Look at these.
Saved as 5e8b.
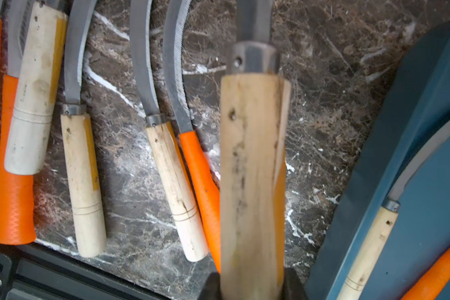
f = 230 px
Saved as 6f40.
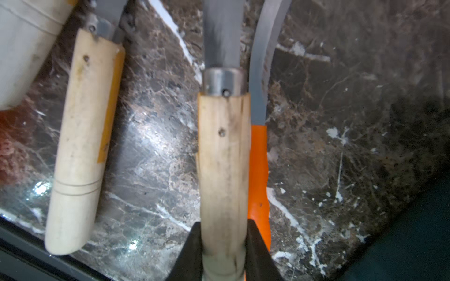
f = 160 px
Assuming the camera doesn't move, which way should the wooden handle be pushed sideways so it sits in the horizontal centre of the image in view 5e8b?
right
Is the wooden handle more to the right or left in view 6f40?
left
